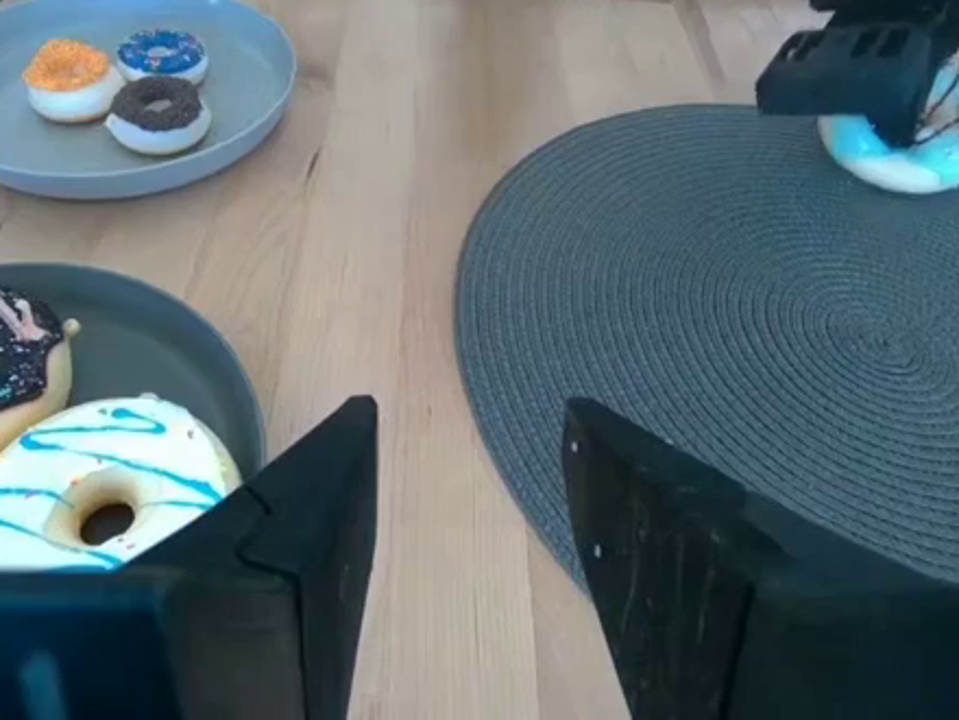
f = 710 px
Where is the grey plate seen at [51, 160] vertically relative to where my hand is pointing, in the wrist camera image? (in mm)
Up: 9 millimetres

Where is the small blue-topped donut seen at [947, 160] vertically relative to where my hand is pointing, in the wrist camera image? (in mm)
Up: 9 millimetres

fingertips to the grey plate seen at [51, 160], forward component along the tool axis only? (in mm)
261 millimetres

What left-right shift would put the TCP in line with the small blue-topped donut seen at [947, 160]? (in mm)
Right: 271 millimetres

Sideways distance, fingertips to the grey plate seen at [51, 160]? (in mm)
Left: 181 millimetres

